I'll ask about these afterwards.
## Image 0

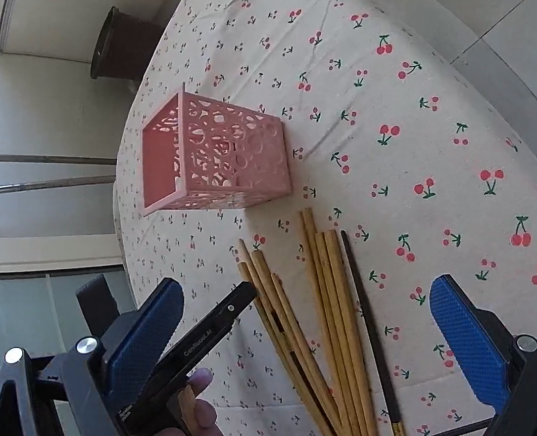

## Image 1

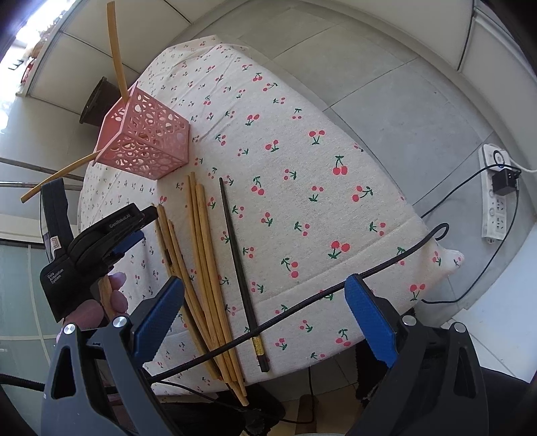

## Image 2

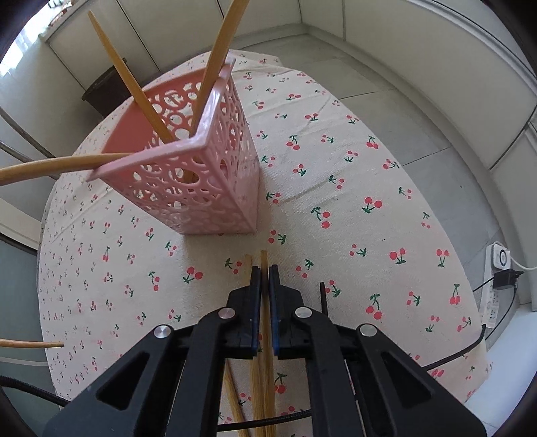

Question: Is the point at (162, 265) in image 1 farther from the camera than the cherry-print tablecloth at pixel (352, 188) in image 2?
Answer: yes

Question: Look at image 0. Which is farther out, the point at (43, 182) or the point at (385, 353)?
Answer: the point at (43, 182)

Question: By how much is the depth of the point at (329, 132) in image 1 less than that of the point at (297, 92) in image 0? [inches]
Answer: 3.0 inches

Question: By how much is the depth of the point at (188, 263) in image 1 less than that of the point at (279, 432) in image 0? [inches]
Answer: 2.7 inches

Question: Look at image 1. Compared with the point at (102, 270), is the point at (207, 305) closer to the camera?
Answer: no

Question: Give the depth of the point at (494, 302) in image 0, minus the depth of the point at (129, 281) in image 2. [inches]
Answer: -1.1 inches

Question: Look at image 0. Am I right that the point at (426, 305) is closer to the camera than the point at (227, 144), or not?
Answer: yes

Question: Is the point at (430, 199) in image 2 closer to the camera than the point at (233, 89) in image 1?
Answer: no

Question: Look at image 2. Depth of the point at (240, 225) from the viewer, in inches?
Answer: roughly 5.6 inches

